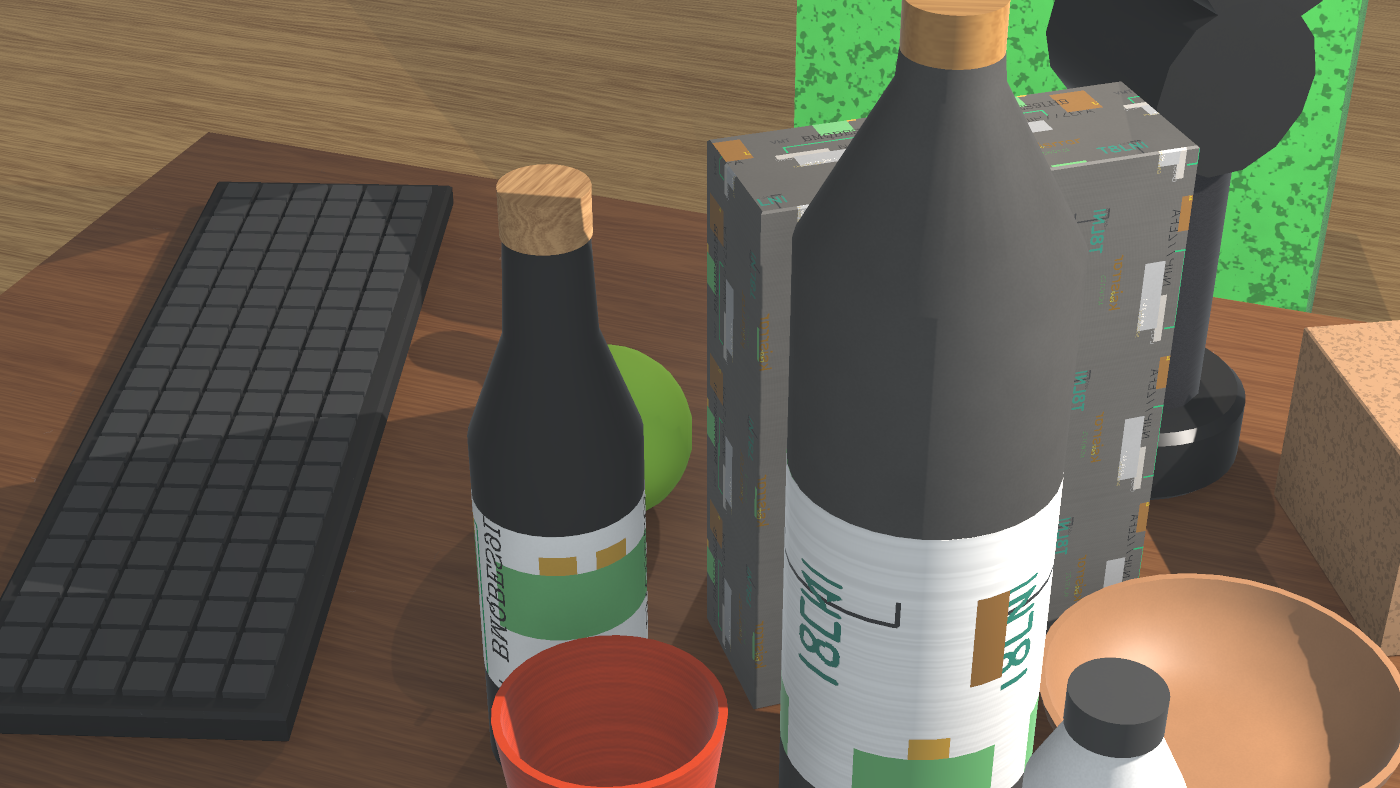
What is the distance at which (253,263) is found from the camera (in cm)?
105.0

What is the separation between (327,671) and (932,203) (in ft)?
1.156

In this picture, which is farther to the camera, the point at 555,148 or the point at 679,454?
the point at 555,148

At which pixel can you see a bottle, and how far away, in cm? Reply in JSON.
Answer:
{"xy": [554, 443], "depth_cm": 67.6}

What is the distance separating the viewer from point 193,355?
3.201 feet

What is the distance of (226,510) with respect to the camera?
87.1cm

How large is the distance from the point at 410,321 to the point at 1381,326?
45.1 cm

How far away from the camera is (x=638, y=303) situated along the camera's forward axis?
1049mm

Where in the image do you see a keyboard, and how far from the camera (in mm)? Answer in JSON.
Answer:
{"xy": [223, 472], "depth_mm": 894}

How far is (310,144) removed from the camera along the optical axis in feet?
10.183

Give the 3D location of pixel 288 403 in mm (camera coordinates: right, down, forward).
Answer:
(-187, 4, 940)

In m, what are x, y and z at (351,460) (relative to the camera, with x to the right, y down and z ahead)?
(-0.153, 0.029, 0.907)

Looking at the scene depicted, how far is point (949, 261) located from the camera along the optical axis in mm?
579

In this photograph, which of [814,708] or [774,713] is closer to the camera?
[814,708]

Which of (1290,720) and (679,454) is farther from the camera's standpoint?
(679,454)

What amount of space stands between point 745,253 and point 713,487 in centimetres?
12.5

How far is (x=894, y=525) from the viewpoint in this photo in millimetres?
622

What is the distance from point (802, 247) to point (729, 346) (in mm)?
132

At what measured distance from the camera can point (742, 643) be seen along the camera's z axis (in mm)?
788
